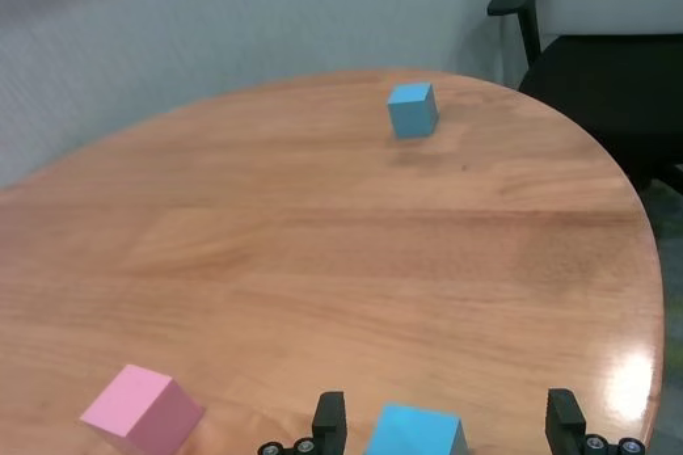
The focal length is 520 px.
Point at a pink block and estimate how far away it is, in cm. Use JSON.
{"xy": [144, 413], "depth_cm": 21.6}
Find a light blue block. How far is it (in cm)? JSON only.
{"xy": [412, 105], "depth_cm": 38.4}
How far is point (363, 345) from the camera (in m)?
0.258
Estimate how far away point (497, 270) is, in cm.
27.7
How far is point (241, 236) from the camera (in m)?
0.352
